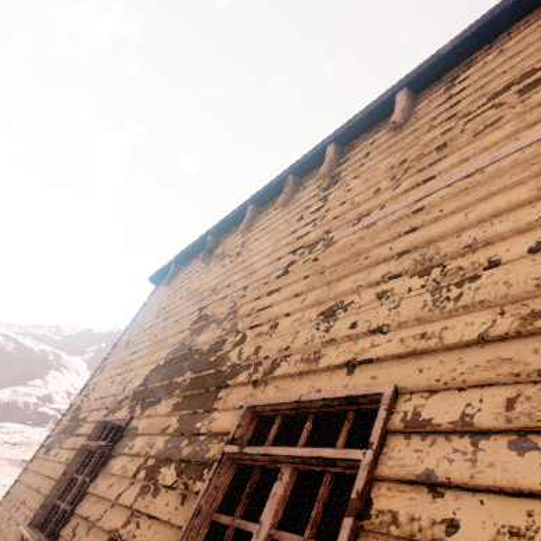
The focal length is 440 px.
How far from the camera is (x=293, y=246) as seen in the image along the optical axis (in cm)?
482

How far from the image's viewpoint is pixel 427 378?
1952 millimetres

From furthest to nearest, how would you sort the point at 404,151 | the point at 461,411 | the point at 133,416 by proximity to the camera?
the point at 133,416 → the point at 404,151 → the point at 461,411

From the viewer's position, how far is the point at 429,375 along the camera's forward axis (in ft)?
6.42

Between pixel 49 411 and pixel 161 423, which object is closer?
pixel 161 423

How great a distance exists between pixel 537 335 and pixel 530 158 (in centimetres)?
130

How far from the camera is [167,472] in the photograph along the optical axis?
3501 millimetres

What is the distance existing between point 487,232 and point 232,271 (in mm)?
4221

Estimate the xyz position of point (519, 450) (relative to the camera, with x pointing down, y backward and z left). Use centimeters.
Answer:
(61, -141, -85)

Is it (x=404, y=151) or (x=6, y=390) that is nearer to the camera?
(x=404, y=151)

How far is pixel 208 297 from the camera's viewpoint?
20.6 ft

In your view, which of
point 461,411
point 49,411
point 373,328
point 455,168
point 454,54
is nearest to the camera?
point 461,411

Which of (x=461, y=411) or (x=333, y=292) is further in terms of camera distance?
(x=333, y=292)

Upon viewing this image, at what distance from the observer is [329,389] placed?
2.51 meters

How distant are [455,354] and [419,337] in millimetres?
274

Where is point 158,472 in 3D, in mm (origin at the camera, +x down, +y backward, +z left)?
(1652, -3623, 897)

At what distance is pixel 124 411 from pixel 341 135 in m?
4.43

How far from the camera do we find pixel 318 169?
6102 millimetres

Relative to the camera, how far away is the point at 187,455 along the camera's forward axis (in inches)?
133

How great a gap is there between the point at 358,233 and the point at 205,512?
2337 millimetres

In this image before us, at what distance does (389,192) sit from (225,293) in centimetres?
263

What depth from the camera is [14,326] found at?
4971cm

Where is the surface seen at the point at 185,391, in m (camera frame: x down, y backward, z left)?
(1.20, -4.39, 0.82)
